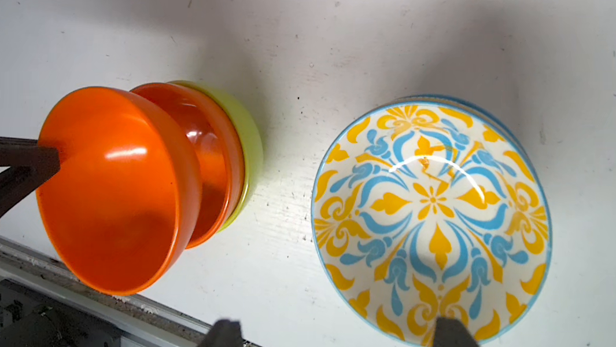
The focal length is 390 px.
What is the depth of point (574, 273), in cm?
26.3
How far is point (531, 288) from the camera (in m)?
0.18
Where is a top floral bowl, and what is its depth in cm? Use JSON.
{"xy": [428, 203], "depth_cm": 24.1}
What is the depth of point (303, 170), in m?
0.32
